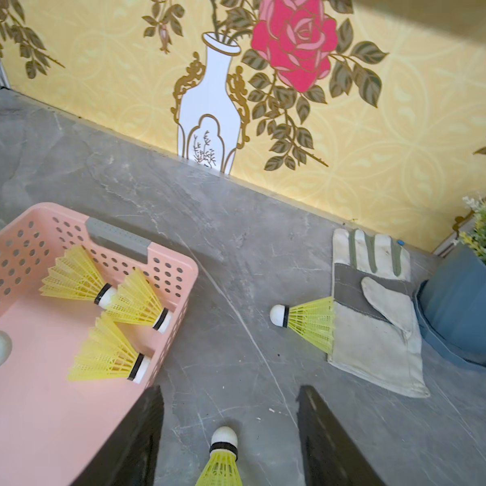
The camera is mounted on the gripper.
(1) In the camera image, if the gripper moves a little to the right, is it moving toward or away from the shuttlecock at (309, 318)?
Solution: toward
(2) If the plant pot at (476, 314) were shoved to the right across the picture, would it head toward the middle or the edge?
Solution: the edge
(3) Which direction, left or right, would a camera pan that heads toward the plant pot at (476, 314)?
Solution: right
